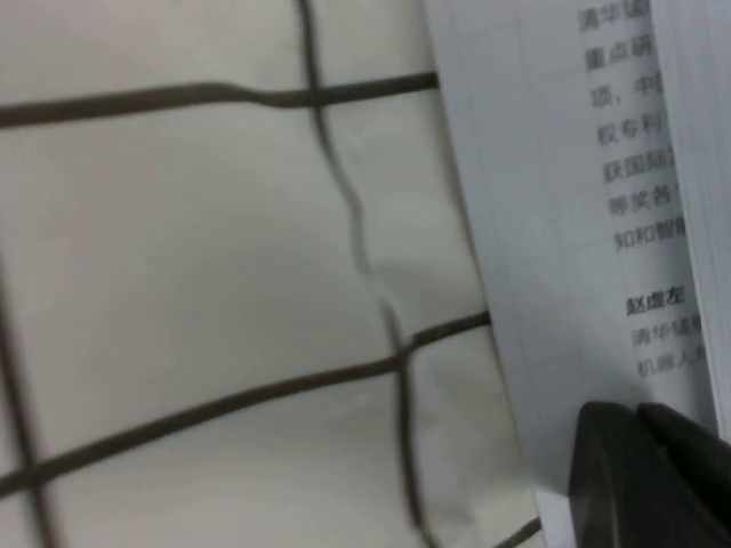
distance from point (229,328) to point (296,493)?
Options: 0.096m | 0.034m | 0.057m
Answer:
0.034m
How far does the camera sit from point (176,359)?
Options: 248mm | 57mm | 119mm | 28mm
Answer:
119mm
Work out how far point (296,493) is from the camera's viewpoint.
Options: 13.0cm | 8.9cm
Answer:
13.0cm
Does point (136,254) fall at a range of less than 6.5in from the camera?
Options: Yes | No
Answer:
Yes
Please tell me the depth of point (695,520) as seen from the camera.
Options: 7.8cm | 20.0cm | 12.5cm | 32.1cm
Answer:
7.8cm
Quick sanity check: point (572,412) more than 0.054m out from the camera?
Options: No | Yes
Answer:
Yes
